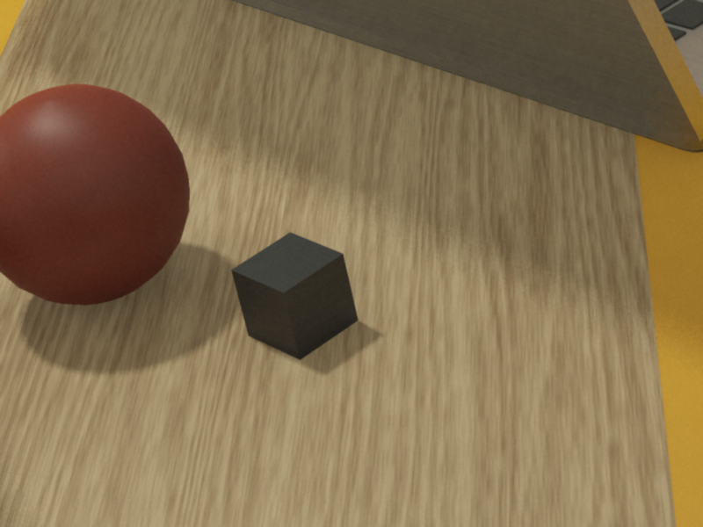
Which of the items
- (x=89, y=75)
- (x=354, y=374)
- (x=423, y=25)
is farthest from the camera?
(x=89, y=75)

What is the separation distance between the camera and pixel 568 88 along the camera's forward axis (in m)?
0.685

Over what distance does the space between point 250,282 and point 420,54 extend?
0.168 m

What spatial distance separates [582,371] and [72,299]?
0.157 metres

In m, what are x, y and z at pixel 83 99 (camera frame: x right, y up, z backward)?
(-0.079, 0.048, -0.624)

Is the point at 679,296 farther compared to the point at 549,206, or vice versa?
the point at 549,206

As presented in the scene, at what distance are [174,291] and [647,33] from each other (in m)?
0.162

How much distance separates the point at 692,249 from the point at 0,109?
0.944 feet

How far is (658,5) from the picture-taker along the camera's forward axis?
2.371 feet

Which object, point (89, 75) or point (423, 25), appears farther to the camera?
point (89, 75)

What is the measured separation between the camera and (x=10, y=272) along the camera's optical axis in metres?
0.628

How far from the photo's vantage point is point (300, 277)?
59.8 centimetres

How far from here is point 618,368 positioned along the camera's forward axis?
57.2cm

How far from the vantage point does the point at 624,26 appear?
0.624 m

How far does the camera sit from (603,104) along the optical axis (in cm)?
67.7

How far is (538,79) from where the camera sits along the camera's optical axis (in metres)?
0.695

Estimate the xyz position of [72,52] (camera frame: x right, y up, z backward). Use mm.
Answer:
(-107, 81, -814)

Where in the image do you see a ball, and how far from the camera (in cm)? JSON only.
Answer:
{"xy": [88, 194], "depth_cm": 61.0}
